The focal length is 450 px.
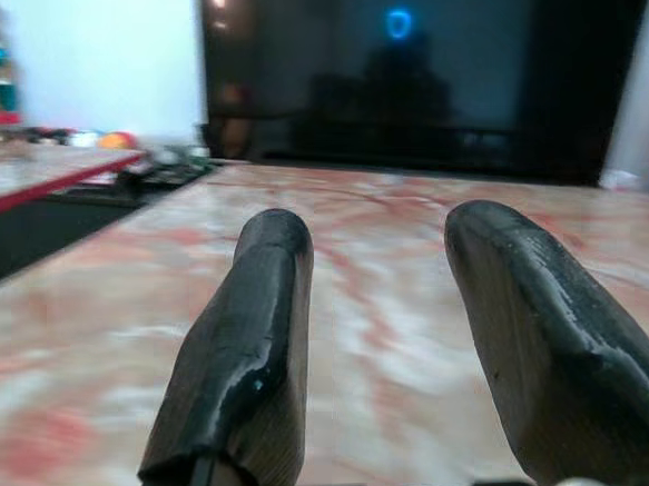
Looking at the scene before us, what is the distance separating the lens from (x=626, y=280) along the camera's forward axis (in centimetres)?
40.3

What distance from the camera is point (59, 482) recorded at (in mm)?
185

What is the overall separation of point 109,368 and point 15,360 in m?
0.058

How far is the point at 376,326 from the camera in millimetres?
312

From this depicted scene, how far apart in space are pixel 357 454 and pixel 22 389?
0.596 ft

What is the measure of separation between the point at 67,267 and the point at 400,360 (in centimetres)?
30.5

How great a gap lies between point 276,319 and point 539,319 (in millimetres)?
37

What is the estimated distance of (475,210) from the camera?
93 millimetres

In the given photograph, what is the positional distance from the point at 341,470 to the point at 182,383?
15.5cm

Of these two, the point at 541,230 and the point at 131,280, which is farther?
the point at 131,280

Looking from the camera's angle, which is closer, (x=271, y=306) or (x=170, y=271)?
(x=271, y=306)

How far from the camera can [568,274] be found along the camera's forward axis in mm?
65

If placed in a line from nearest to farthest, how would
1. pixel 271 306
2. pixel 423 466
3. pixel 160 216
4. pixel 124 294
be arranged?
pixel 271 306 < pixel 423 466 < pixel 124 294 < pixel 160 216

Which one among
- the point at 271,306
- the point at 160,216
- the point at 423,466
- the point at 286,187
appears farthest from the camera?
the point at 286,187

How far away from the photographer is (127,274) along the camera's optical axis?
38.2 cm

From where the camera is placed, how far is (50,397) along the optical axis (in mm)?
234

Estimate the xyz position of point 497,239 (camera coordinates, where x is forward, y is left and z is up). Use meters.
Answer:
(0.077, -0.030, 0.001)

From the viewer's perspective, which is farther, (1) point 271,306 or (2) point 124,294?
(2) point 124,294

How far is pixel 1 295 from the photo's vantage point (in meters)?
0.343

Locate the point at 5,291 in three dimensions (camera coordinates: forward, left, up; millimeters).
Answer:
(347, 249, -38)

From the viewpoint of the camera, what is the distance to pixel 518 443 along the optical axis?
0.071m

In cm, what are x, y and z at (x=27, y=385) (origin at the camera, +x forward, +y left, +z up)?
(24.2, 16.2, -7.8)

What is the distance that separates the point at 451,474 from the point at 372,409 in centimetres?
5.1
